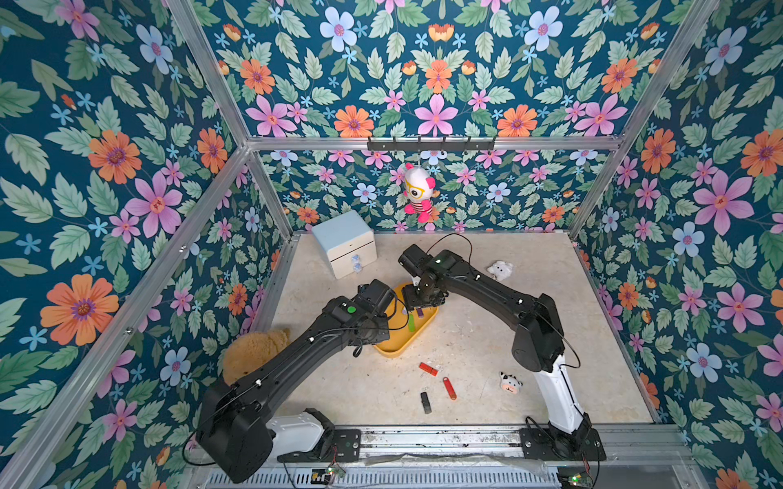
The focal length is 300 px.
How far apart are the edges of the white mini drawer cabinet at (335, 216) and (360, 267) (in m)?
0.20
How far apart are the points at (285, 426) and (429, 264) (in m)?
0.41
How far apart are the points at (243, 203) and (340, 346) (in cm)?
70.8
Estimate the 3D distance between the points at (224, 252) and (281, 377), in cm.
60.7
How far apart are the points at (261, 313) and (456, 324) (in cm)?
68.2
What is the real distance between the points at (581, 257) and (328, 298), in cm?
99.9
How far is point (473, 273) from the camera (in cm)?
62.1
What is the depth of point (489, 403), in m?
0.82
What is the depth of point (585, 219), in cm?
118.6
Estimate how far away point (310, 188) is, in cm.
110.2
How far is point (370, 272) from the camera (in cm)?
111.2
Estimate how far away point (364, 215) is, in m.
1.21
